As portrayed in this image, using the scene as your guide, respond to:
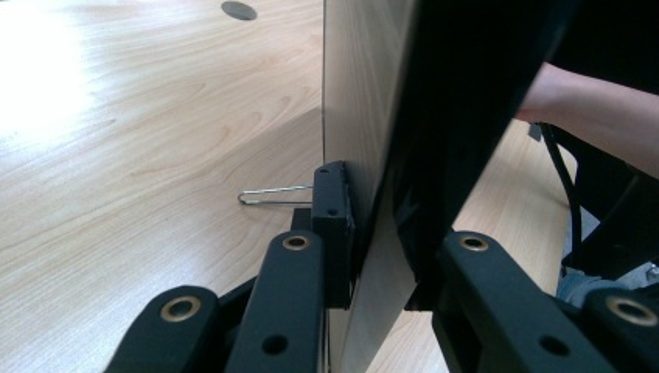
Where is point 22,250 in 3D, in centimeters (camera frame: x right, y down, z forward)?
(-19.0, 4.0, 20.8)

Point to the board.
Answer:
(366, 117)

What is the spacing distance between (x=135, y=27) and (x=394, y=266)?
16.60 inches

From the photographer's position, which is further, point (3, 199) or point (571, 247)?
point (571, 247)

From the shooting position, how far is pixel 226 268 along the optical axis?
245mm

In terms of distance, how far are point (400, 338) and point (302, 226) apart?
8.01 inches

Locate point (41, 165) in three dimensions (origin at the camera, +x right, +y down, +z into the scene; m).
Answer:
(-0.209, -0.015, 0.243)

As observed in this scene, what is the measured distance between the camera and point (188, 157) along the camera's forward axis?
290 mm

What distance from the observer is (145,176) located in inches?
10.46

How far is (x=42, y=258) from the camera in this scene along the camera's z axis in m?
0.209

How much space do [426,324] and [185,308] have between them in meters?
0.251

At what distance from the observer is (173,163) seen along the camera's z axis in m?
0.282

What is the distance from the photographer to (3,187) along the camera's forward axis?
226 mm

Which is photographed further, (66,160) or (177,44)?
(177,44)

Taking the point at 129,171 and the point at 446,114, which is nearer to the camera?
the point at 446,114

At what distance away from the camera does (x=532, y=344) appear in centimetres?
5.0

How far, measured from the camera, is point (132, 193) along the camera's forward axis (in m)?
0.254

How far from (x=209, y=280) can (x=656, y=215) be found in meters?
0.496
